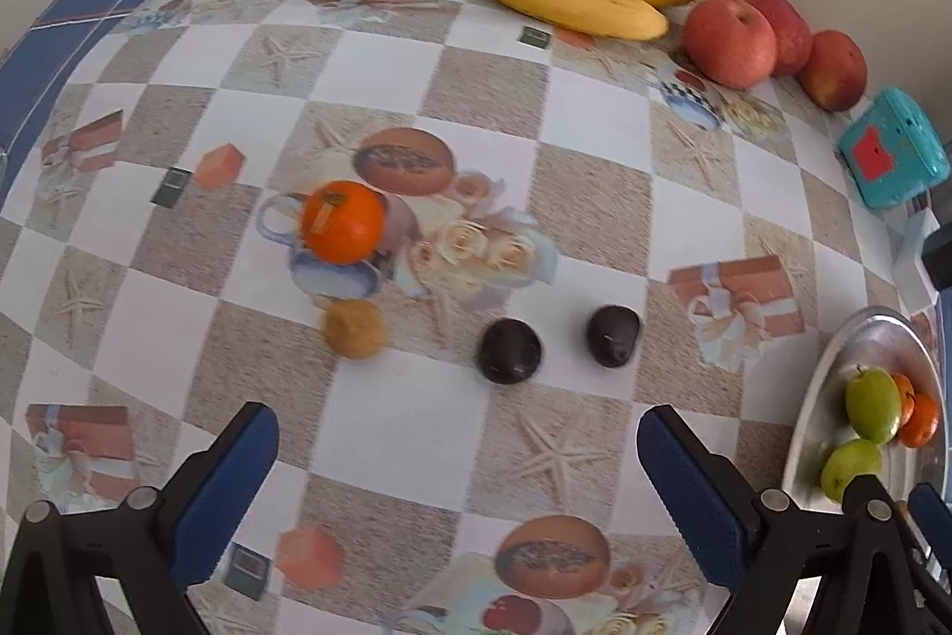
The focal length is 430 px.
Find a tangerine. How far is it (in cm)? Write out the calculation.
Position in the image: (342, 216)
Endpoints: (337, 263), (347, 180)
Size in pixels = sqrt((347 - 337)^2 + (263 - 180)^2) = 84 px
Actual size ≈ 3.5 cm
Depth = focal length * actual size / size in pixels = 430 * 3.5 / 84 = 17.9 cm
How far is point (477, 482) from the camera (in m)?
0.165
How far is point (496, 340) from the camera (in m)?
0.168
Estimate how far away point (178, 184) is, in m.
0.203
